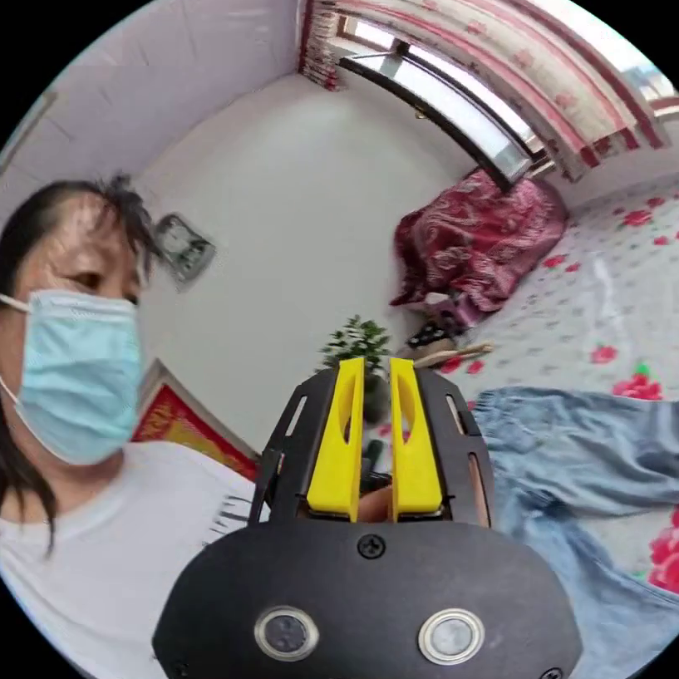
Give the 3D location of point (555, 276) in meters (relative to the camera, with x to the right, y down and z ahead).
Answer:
(0.952, -0.320, 0.745)

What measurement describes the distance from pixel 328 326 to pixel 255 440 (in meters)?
0.867

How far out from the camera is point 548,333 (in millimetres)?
582

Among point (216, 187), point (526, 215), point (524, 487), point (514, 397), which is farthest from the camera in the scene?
point (216, 187)

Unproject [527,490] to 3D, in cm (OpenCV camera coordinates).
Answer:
(37.0, 29.2, 29.9)

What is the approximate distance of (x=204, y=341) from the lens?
4.282 feet

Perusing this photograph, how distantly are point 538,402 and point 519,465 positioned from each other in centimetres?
18.5

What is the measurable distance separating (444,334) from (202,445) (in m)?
1.768

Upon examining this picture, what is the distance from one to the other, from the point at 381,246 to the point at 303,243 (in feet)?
1.565

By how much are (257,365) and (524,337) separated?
1346 millimetres

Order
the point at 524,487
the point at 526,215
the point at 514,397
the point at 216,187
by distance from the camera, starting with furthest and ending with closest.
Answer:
the point at 216,187 > the point at 526,215 > the point at 514,397 > the point at 524,487

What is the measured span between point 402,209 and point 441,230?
482mm

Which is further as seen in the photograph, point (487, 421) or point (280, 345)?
point (280, 345)

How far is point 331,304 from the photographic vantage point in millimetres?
1366

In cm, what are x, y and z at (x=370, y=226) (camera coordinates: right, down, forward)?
(18.0, -71.8, 138.6)

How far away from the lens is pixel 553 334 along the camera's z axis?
22.01 inches

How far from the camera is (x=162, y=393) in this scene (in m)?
1.410

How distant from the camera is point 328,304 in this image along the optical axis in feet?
4.478

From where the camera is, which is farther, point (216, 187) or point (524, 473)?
point (216, 187)

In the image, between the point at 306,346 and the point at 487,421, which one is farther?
the point at 306,346

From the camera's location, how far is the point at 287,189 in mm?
1327

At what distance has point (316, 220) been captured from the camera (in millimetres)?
1349

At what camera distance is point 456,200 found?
3.563 feet
